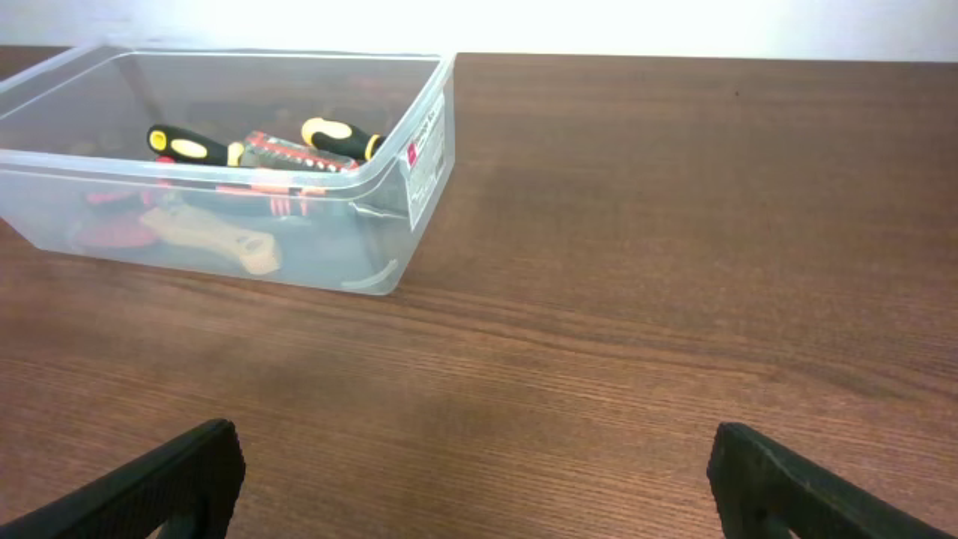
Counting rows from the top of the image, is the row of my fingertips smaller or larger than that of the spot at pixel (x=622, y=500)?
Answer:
smaller
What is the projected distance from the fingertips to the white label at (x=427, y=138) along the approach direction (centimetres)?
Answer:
24.3
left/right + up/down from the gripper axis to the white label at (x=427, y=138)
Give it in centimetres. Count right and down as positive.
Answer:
(-3.2, -1.8)
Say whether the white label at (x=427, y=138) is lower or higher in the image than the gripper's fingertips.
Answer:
higher
